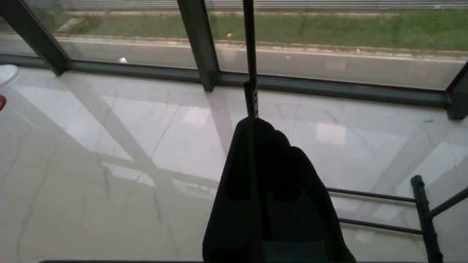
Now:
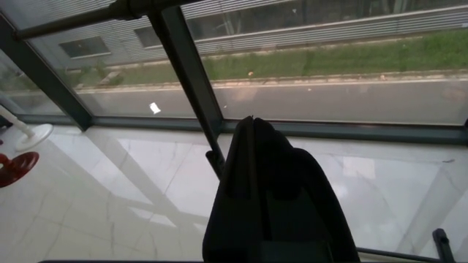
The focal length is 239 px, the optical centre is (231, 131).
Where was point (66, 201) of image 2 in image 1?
[47, 146]
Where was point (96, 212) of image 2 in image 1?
[87, 156]
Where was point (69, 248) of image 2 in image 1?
[61, 190]
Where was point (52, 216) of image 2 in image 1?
[32, 160]
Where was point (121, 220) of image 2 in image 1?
[118, 163]
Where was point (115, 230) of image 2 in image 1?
[112, 171]
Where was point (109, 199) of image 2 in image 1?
[101, 143]
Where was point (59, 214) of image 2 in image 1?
[41, 158]
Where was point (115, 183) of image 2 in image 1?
[105, 128]
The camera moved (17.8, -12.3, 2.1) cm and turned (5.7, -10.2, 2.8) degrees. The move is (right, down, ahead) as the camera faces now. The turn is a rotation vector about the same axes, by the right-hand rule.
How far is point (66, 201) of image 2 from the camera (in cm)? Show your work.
In image 1: (47, 146)
Lens distortion: small
Corrected for the turn = (47, 146) rotated by (-5.7, 10.2, -2.8) degrees = (107, 174)
Parallax in x = 107 − 66 = 41 px
Pixels from centre = 107 − 231 = -124 px
Depth = (focal length × move right − pixels from centre × move ahead) / parallax = (239 × 17.8 − (-124) × 2.1) / 41 = (4254.2 − (-260.4)) / 41 = 4514.6 / 41 = 110.1 cm
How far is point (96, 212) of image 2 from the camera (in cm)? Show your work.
In image 1: (87, 156)
Lens distortion: small
Corrected for the turn = (87, 156) rotated by (-5.7, 10.2, -2.8) degrees = (140, 183)
Parallax in x = 140 − 96 = 44 px
Pixels from centre = 140 − 231 = -91 px
Depth = (focal length × move right − pixels from centre × move ahead) / parallax = (239 × 17.8 − (-91) × 2.1) / 44 = (4254.2 − (-191.1)) / 44 = 4445.3 / 44 = 101.0 cm
